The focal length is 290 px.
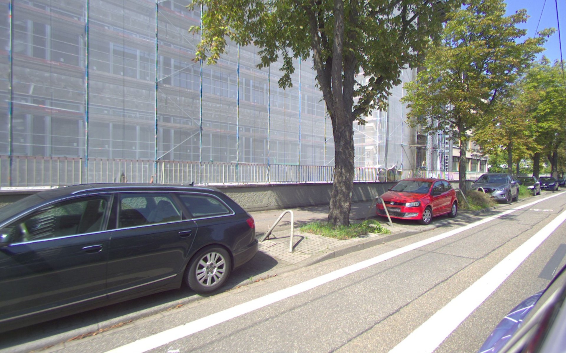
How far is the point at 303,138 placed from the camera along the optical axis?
75.2 ft

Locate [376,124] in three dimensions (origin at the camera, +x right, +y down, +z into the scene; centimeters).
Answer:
(887, -426, 2663)

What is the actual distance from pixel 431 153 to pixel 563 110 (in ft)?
35.1

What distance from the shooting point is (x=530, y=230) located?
7.99 meters

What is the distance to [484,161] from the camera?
61.8 meters

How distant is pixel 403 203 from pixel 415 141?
2564cm

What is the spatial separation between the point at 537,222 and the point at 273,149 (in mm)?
14749

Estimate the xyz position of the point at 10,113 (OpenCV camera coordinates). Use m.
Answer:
(-10.75, -2.28, 11.70)

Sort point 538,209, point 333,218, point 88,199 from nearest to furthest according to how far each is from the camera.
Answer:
point 88,199 → point 333,218 → point 538,209

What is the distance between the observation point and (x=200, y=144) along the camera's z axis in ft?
56.1

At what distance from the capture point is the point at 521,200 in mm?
17700

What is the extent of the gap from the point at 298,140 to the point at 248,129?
187 inches

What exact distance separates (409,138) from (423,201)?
69.4 feet

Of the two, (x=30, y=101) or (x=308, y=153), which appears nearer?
(x=30, y=101)

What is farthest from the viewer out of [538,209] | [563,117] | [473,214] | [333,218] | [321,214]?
[563,117]

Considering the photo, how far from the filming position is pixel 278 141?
21.1 metres

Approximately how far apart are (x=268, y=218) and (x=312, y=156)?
580 inches

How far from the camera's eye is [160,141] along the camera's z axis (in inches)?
673

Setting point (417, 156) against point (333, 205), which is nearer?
point (333, 205)

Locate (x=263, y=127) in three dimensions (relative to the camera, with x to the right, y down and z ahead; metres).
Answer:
(-1.10, -3.02, 20.23)

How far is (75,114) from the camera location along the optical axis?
43.3 feet

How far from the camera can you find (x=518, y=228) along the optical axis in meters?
8.35
